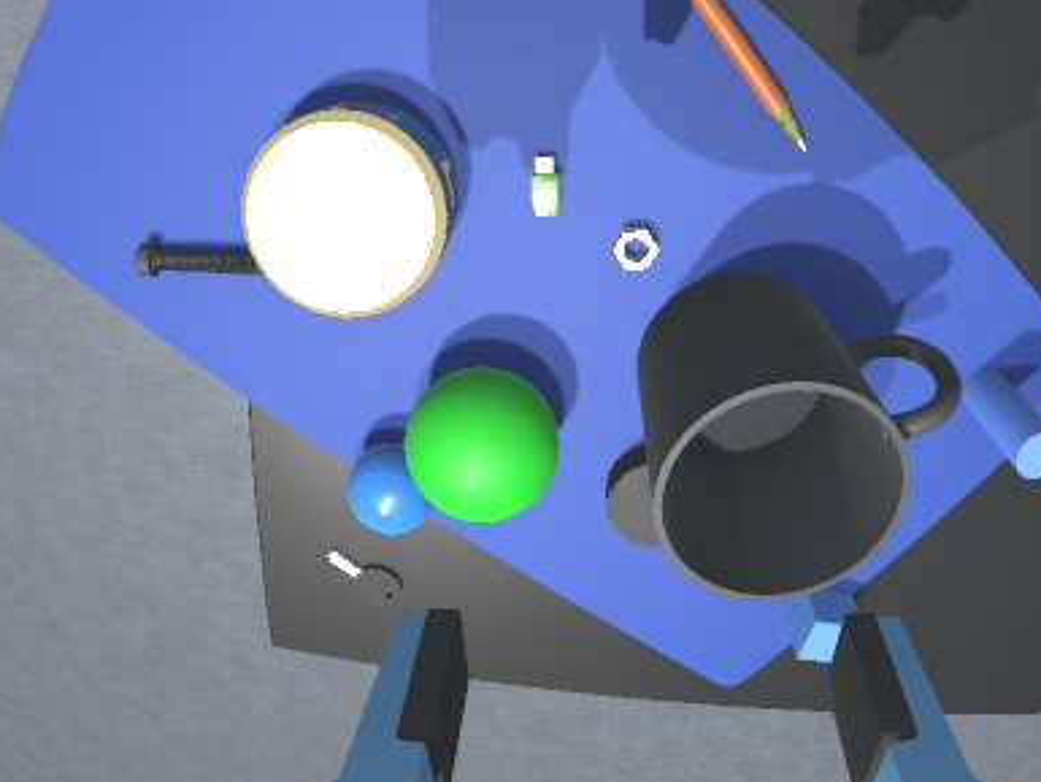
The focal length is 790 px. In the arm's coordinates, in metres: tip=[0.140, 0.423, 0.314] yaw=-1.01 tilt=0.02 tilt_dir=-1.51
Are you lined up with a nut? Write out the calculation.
Nut: at (636, 261)
Where the gripper would land: (614, 248)
Error right in the picture ≈ 0.009 m
Error up in the picture ≈ -0.003 m
Picture right, in the arm's axes = (cos(yaw), sin(yaw)) = (cos(-1.01), sin(-1.01)) = (0.532, -0.847)
Picture up, in the arm's axes = (-sin(yaw), cos(yaw)) = (0.847, 0.532)
Move = error right × picture right + error up × picture up = 0.009 × (0.532, -0.847) + (-0.003) × (0.847, 0.532) = (0.002, -0.009) m
Target = tip + move = (0.140, 0.423) + (0.002, -0.009) = (0.142, 0.414) m
Distance to move = √(0.002² + (-0.009)²) = 0.009 m
Lined up (within 0.02 m)? 0.009 < 0.02, so yes
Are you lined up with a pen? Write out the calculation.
Pen: at (707, 6)
Where the gripper would land: (614, 248)
Error right in the picture ≈ 0.032 m
Error up in the picture ≈ 0.104 m
Picture right, in the arm's axes = (cos(yaw), sin(yaw)) = (cos(-1.01), sin(-1.01)) = (0.532, -0.847)
Picture up, in the arm's axes = (-sin(yaw), cos(yaw)) = (0.847, 0.532)
Move = error right × picture right + error up × picture up = 0.032 × (0.532, -0.847) + 0.104 × (0.847, 0.532) = (0.105, 0.028) m
Target = tip + move = (0.140, 0.423) + (0.105, 0.028) = (0.245, 0.451) m
Distance to move = √(0.105² + 0.028²) = 0.109 m
Lined up (within 0.02 m)? 0.109 ≥ 0.02, so no
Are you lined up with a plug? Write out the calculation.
Plug: at (544, 188)
Where the gripper would land: (614, 248)
Error right in the picture ≈ -0.030 m
Error up in the picture ≈ 0.028 m
Picture right, in the arm's axes = (cos(yaw), sin(yaw)) = (cos(-1.01), sin(-1.01)) = (0.532, -0.847)
Picture up, in the arm's axes = (-sin(yaw), cos(yaw)) = (0.847, 0.532)
Move = error right × picture right + error up × picture up = -0.030 × (0.532, -0.847) + 0.028 × (0.847, 0.532) = (0.008, 0.040) m
Target = tip + move = (0.140, 0.423) + (0.008, 0.040) = (0.148, 0.463) m
Distance to move = √(0.008² + 0.040²) = 0.041 m
Lined up (within 0.02 m)? 0.041 ≥ 0.02, so no
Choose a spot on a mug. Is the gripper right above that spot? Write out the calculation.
Mug: at (774, 455)
Where the gripper would land: (614, 248)
Error right in the picture ≈ 0.077 m
Error up in the picture ≈ -0.092 m
Picture right, in the arm's axes = (cos(yaw), sin(yaw)) = (cos(-1.01), sin(-1.01)) = (0.532, -0.847)
Picture up, in the arm's axes = (-sin(yaw), cos(yaw)) = (0.847, 0.532)
Move = error right × picture right + error up × picture up = 0.077 × (0.532, -0.847) + (-0.092) × (0.847, 0.532) = (-0.037, -0.114) m
Target = tip + move = (0.140, 0.423) + (-0.037, -0.114) = (0.103, 0.309) m
Distance to move = √((-0.037)² + (-0.114)²) = 0.120 m
Lined up (within 0.02 m)? 0.120 ≥ 0.02, so no
